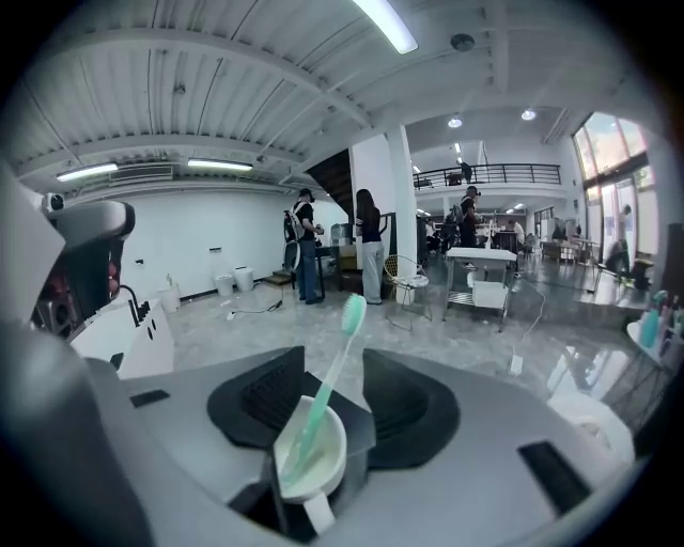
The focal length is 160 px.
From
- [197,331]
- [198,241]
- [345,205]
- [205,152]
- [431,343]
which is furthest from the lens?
[345,205]

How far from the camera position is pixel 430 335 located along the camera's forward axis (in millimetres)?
1389

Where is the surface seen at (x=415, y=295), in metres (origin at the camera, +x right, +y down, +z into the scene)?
(1.226, 0.351, 2.363)

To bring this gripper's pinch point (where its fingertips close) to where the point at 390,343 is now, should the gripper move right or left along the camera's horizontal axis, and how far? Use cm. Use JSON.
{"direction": "right", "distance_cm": 50.8}

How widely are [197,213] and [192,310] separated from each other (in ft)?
6.945

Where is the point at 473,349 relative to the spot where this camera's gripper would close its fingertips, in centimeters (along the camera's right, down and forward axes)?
(118.8, 61.0, 95.9)

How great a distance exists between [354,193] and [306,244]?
47.30 inches

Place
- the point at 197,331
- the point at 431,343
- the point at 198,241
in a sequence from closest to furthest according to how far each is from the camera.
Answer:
the point at 431,343 < the point at 197,331 < the point at 198,241

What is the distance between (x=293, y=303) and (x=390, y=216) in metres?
2.081

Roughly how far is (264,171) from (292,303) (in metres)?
3.102

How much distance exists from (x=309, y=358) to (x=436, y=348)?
110.6 cm

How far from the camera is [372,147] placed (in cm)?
253.0

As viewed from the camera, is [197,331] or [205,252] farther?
[205,252]

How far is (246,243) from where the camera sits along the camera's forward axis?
148.11 inches

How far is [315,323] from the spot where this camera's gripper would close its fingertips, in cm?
185.2

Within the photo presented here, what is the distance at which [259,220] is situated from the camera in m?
3.897

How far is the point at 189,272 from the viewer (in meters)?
2.867

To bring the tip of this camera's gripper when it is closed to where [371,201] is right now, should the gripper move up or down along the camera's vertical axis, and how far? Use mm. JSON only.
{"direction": "up", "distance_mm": 951}

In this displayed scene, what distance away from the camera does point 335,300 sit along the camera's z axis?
250.3cm

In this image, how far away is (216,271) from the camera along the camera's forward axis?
3.320 meters

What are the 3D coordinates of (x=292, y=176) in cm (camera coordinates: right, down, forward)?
(-103.4, -225.2, 339.2)

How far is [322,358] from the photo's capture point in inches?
49.68

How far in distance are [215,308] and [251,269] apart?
51.31 inches

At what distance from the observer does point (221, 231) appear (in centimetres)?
328.2

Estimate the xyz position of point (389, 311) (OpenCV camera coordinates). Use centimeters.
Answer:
(68.2, 49.7, 199.4)

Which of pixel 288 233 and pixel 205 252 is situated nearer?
pixel 288 233

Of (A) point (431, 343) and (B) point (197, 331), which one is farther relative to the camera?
(B) point (197, 331)
